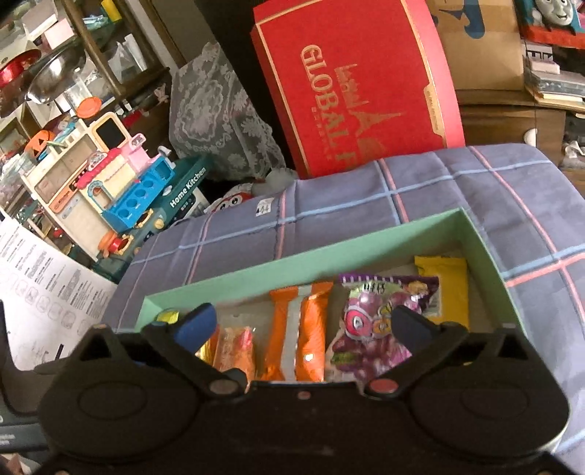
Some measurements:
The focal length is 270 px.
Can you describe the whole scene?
A black gripper is in front of a pale green container holding orange, purple and yellow packets, which sits on a grey-blue cloth. Behind it are a large red box with gold lettering, a toy kitchen set on the left and a lacy grey cloth. Shelves with metal bowls and other household items fill the background.

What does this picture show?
A robot gripper reaches toward an open pale green box of colourful packets on a cloth-covered table, with a red box and a toy kitchen behind it.

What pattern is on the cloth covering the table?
Plaid, with pinkish stripes

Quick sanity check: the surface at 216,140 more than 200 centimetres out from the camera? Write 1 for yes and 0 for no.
0

